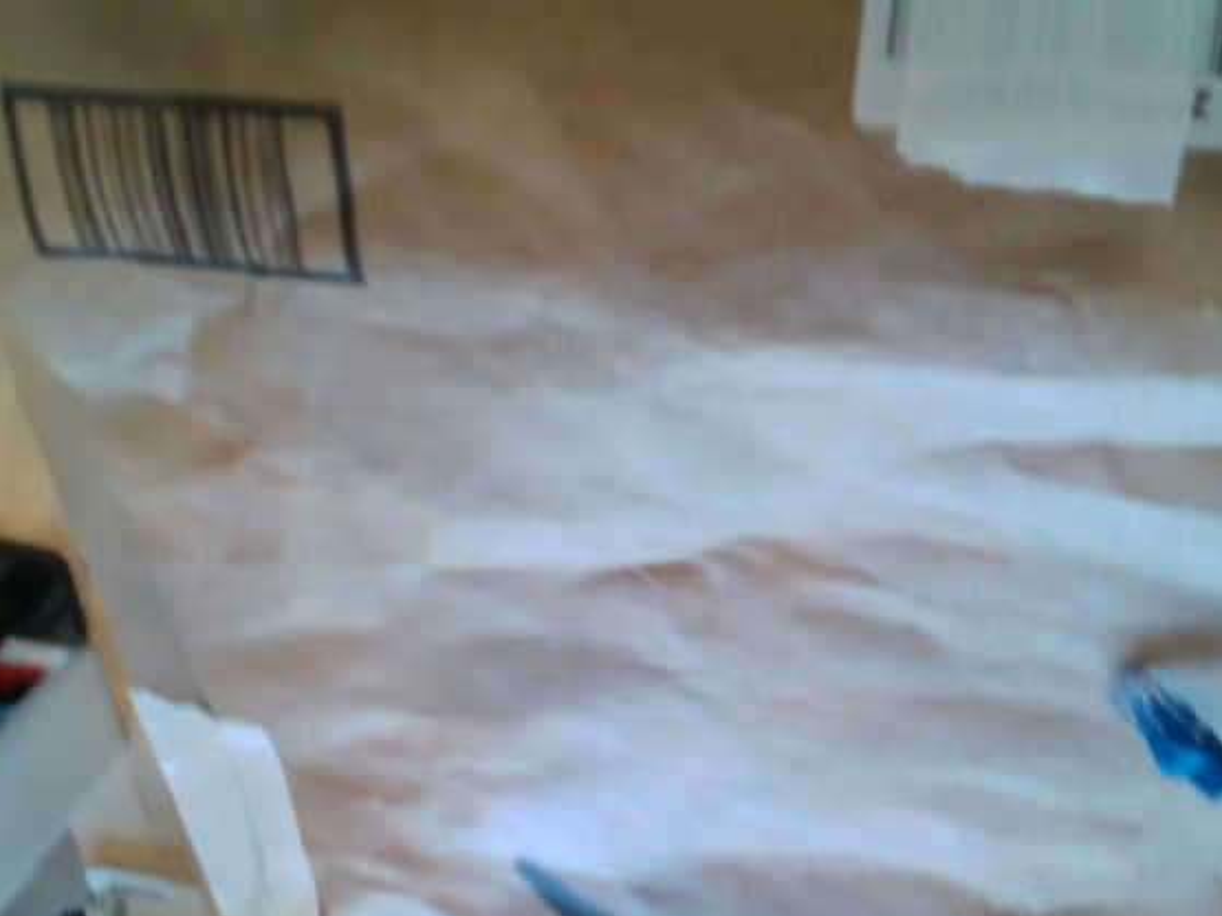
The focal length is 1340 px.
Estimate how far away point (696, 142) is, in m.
0.247
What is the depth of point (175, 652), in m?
0.409
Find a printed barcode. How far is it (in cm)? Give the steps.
Pixel: (199, 181)
Edges: (176, 263), (187, 94)
Apparent span = sqrt((187 - 176)^2 + (263 - 94)^2) = 169 px
Actual span ≈ 3.7 cm
Depth = focal length * actual span / apparent span = 1340 * 3.7 / 169 = 29.3 cm
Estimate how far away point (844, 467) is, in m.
0.299
